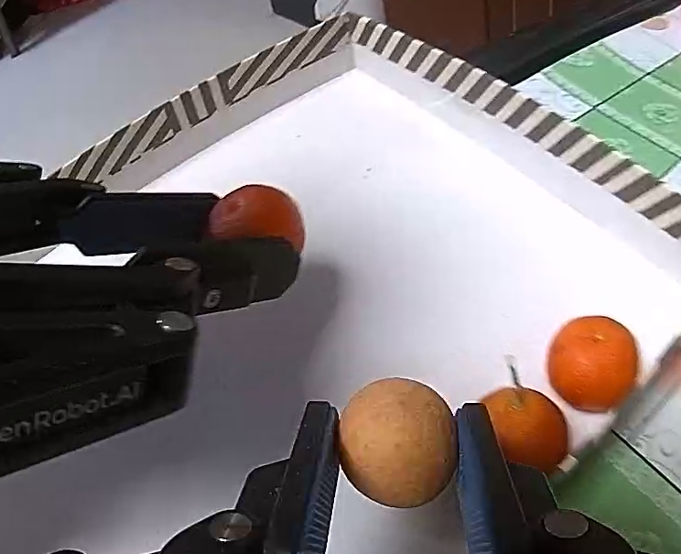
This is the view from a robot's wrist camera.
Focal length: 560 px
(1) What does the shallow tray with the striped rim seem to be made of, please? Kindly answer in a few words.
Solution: Cardboard or stiff paper
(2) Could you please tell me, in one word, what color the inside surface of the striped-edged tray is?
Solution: White
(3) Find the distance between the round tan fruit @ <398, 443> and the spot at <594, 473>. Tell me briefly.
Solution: It comes to 9.0cm.
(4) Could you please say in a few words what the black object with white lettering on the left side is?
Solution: A robot gripper arm
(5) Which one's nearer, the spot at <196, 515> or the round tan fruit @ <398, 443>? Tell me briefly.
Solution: That would be the round tan fruit @ <398, 443>.
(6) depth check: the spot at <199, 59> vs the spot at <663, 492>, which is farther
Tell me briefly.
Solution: The spot at <199, 59>, it's more distant.
